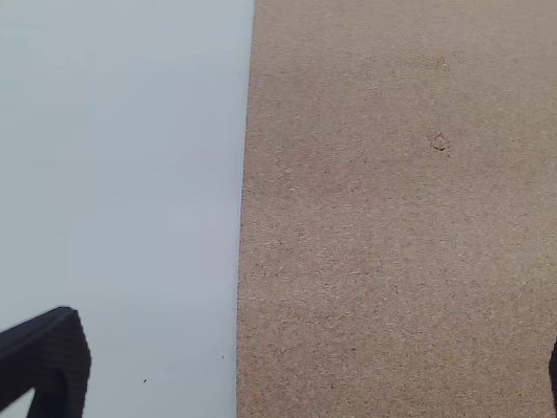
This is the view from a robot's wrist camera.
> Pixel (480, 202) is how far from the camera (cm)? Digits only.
32.3
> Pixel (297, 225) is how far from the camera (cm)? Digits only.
32.6
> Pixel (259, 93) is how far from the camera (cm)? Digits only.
38.0
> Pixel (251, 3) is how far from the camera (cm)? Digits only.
43.3
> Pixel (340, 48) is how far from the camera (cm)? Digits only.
39.6
